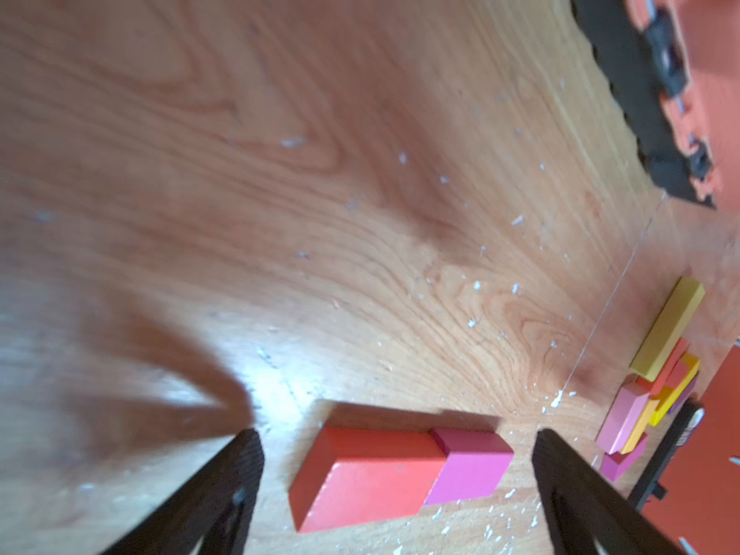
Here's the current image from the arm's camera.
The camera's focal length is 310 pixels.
The physical width of the red block at pixel (367, 475) comes out to 3.7 centimetres.
Comparing the magenta rectangular block at pixel (629, 401) and the red block at pixel (367, 475), the smaller distance from the camera belongs to the red block.
The depth of the yellow block at pixel (688, 293) is 26.5 centimetres.
Along its longest axis, the red block at pixel (367, 475) measures 6.5 centimetres.
